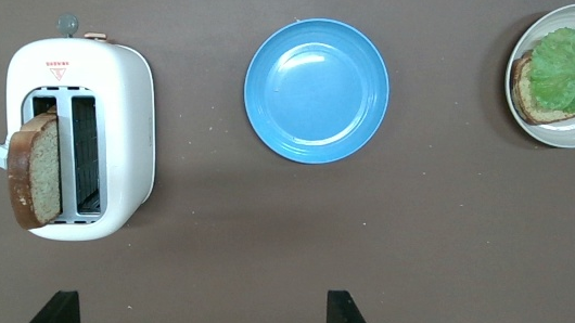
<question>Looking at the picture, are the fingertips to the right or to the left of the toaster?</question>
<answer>right</answer>
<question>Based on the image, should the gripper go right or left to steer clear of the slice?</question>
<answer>right</answer>
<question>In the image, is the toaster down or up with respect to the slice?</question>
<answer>up</answer>
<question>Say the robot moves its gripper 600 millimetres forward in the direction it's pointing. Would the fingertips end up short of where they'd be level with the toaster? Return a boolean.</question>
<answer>false</answer>
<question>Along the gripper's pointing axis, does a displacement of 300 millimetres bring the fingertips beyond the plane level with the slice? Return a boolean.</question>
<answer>true</answer>
